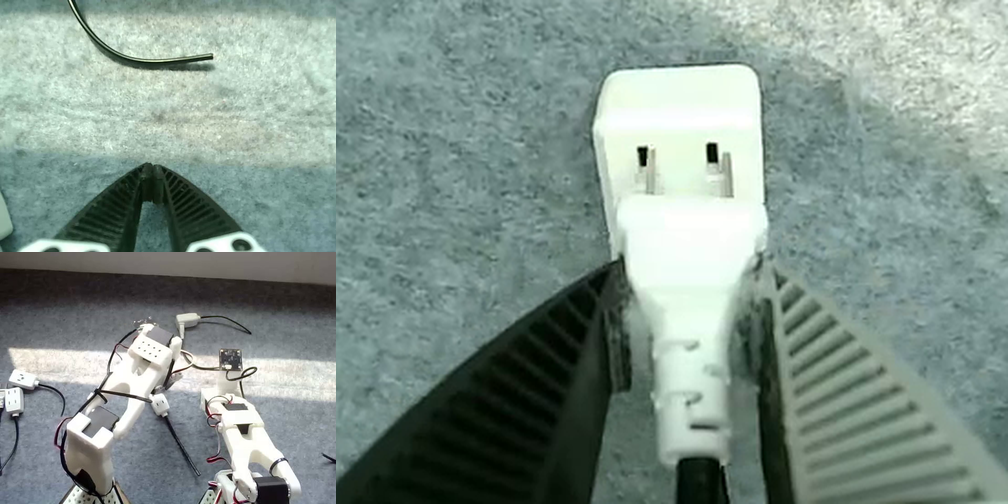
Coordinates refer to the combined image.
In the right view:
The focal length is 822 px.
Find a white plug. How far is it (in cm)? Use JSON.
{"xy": [690, 256], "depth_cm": 13.0}
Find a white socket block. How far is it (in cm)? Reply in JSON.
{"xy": [676, 110], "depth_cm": 13.6}
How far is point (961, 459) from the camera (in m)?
0.09
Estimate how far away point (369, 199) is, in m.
0.18
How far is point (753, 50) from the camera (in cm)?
15.4
